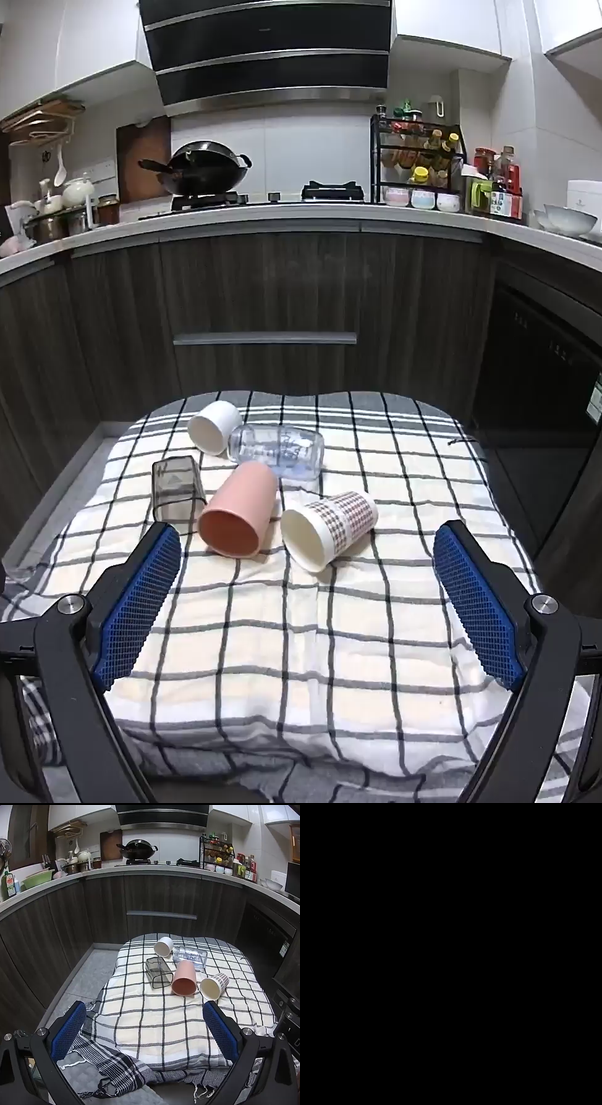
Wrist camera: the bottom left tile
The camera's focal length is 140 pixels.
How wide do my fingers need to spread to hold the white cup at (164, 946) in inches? 3.3 inches
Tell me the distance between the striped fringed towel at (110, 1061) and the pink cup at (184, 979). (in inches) 11.6 inches
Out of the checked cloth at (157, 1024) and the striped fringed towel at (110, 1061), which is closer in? the striped fringed towel
